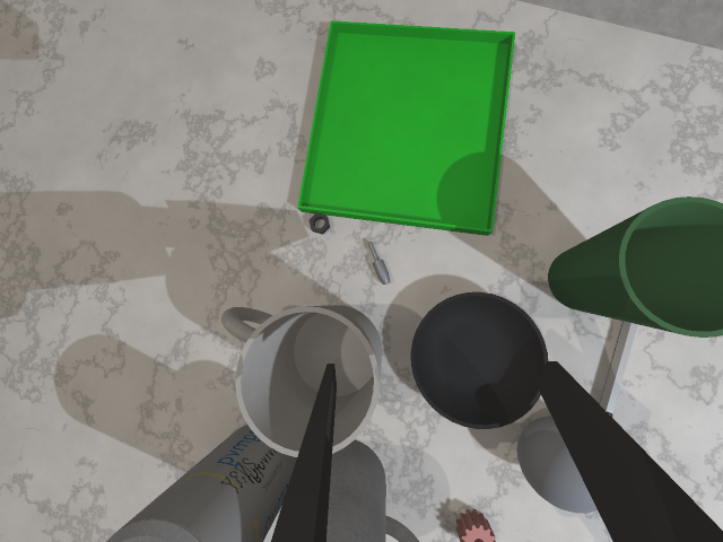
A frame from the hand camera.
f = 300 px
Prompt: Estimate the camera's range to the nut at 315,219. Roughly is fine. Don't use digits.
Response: Ten inches.

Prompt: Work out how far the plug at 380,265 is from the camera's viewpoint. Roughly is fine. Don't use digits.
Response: Ten inches.

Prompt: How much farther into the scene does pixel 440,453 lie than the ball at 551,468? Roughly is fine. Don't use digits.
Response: Two inches.

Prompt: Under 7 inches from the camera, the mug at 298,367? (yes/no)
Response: No.

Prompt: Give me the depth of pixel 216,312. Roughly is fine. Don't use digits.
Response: Eleven inches.

